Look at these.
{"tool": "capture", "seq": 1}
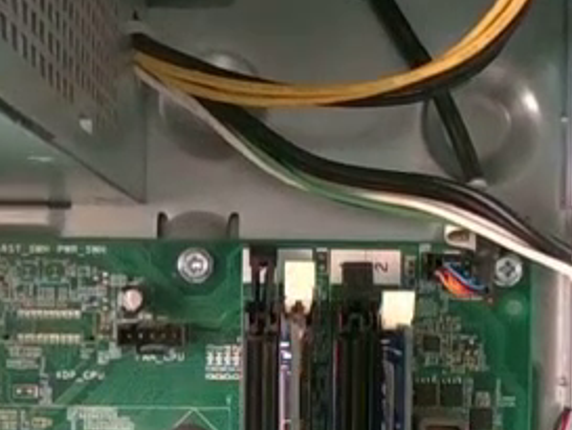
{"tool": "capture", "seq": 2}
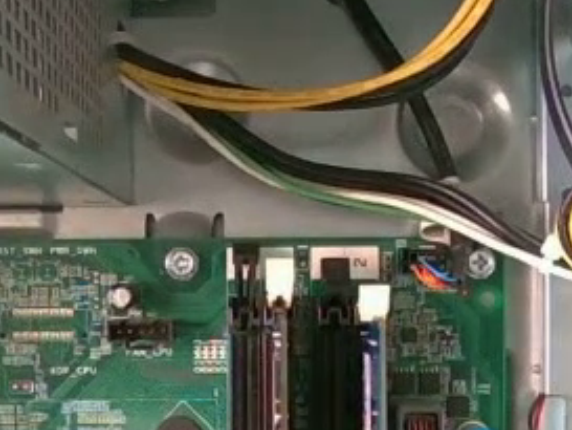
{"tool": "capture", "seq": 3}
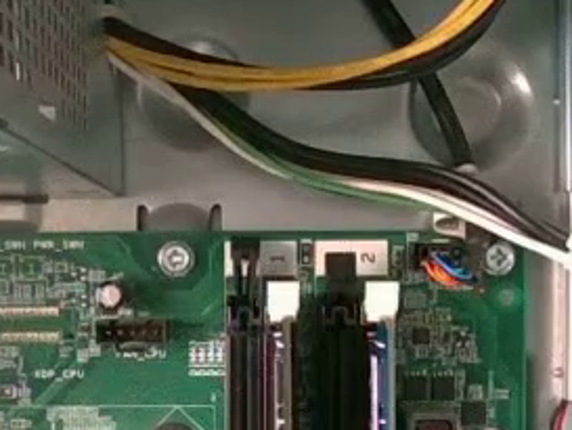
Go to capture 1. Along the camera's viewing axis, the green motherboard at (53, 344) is 19.1 cm out.
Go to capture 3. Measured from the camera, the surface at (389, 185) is 18.7 cm away.
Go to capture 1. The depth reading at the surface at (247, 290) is 19.1 cm.
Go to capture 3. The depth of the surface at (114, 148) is 18.4 cm.
